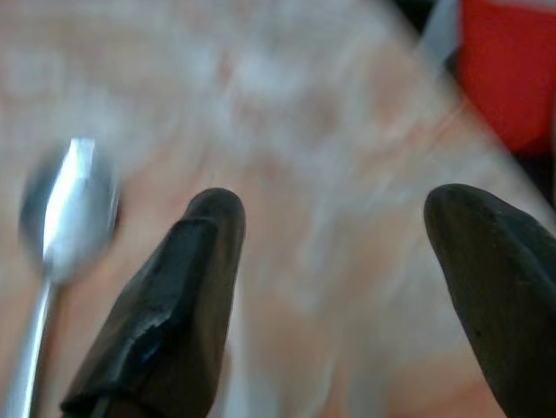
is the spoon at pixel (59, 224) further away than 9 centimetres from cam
Yes

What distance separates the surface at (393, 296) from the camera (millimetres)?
Approximately 172 millimetres

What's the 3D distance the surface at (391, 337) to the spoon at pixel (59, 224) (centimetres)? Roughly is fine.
Approximately 15 centimetres

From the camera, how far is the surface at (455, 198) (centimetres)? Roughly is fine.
Approximately 9 centimetres

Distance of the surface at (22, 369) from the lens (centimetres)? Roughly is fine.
Approximately 13 centimetres

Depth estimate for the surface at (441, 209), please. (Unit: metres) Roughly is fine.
Approximately 0.09 metres

